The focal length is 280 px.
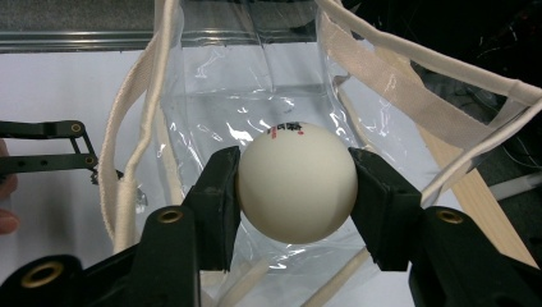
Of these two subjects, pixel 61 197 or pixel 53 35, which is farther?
pixel 53 35

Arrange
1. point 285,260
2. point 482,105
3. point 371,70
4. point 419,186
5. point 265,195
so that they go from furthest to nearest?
point 482,105 > point 419,186 > point 285,260 > point 371,70 > point 265,195

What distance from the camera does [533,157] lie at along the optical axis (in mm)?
1376

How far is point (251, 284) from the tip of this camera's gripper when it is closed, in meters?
0.11

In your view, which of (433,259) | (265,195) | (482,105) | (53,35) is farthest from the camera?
(482,105)

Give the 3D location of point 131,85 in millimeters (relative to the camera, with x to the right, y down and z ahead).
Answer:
(-71, -35, 141)

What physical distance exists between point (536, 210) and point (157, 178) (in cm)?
169.5

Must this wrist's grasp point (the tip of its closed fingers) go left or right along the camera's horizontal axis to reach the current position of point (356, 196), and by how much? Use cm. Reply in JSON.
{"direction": "right", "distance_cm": 1.8}

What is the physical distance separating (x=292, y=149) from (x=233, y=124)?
24.9cm

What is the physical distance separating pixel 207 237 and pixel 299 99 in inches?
12.34

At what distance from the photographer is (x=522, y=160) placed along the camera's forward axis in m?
1.39

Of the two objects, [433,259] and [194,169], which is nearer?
[433,259]

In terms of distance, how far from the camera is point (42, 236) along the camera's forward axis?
0.23 m

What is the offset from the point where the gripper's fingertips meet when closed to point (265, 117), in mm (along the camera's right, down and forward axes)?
(-15, -51, 230)

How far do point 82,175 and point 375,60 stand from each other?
0.28 metres

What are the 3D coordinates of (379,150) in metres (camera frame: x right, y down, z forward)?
(0.143, -0.004, 0.366)

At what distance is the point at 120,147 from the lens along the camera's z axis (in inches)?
10.97

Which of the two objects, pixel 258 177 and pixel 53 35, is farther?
pixel 53 35

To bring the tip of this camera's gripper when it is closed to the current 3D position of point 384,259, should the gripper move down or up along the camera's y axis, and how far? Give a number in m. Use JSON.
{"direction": "down", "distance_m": 0.022}

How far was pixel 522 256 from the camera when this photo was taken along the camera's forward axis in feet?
1.25

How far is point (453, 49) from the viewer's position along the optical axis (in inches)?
51.47

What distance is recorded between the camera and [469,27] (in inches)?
47.41

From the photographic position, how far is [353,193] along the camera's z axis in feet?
0.28

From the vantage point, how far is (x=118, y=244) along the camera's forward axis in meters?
0.09

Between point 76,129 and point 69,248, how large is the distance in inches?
4.58

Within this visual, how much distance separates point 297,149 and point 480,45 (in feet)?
5.85

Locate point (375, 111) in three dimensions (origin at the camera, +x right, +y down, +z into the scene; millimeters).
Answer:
(149, -58, 394)
